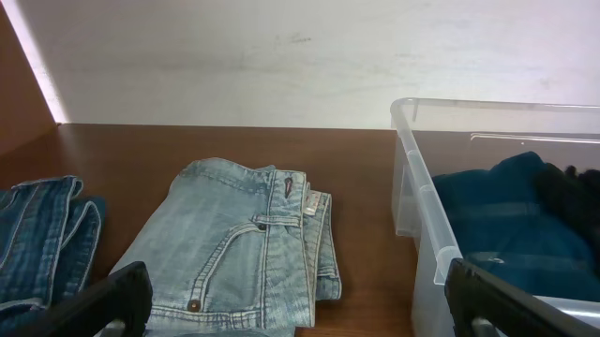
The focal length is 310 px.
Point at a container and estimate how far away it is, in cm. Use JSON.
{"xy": [459, 135], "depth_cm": 36.0}
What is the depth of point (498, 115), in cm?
34.4
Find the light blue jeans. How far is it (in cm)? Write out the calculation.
Location: (236, 253)
Edges: (129, 247), (333, 247)
Size in the image = 333 - 129 = 204 px
Actual size ~ 19.8 cm
Depth = focal length * actual size / size in the image = 310 * 19.8 / 204 = 30.1 cm
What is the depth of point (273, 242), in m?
0.30
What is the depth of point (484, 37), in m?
0.53
